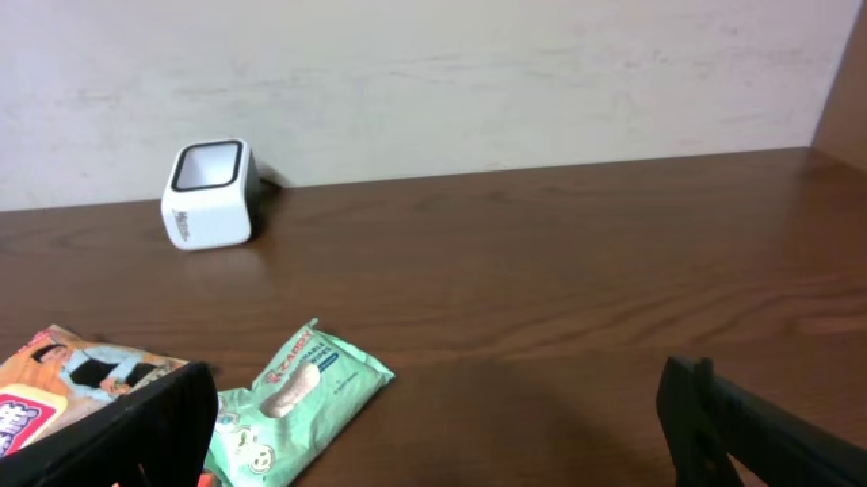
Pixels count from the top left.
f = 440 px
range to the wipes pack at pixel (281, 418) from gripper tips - 18.9 cm
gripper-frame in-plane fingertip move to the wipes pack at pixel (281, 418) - 8.6 cm left and 12.5 cm down
